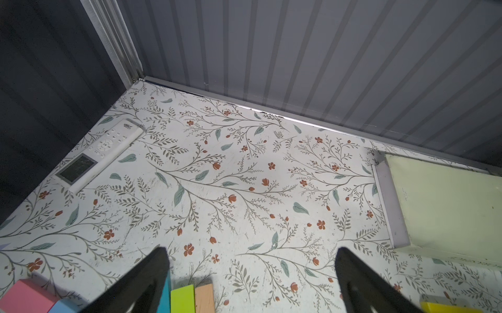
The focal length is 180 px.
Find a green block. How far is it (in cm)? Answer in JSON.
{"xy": [183, 295], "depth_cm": 24.0}
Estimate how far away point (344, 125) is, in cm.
49.9
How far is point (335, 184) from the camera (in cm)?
37.5
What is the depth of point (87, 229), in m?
0.278
